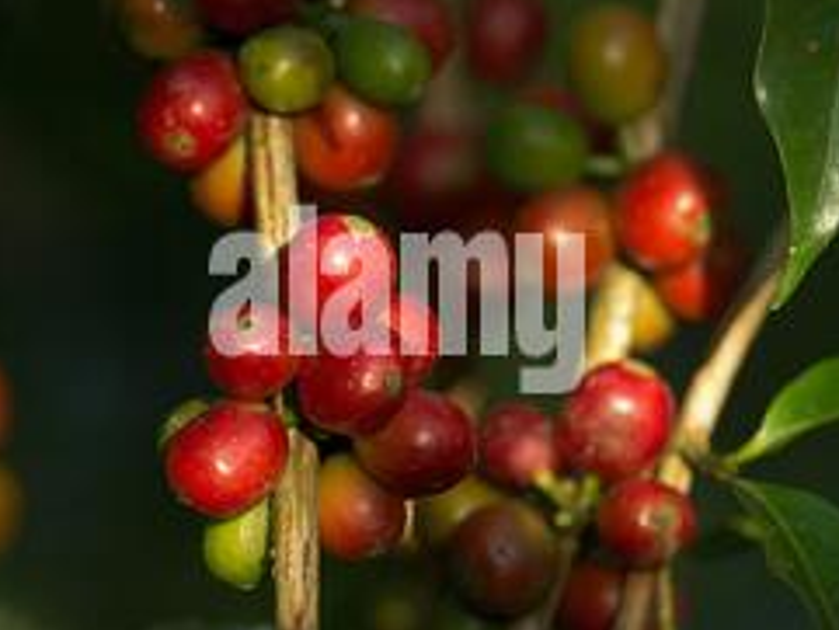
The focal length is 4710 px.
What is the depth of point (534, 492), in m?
0.649
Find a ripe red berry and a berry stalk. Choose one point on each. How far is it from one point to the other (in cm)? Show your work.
Ripe red berry: at (228, 461), depth ≈ 57.8 cm
Berry stalk: at (297, 478), depth ≈ 58.8 cm
Gap across the image ≈ 0.9 cm
Depth gap = 58.8 − 57.8 = 1.0 cm
Straight-line distance = √(gap across the image² + depth gap²) = √(0.9² + 1.0²) = 1.3 cm
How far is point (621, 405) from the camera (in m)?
0.632
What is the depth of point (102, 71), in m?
0.821
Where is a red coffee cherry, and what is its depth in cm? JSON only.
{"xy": [339, 269], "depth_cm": 58.5}
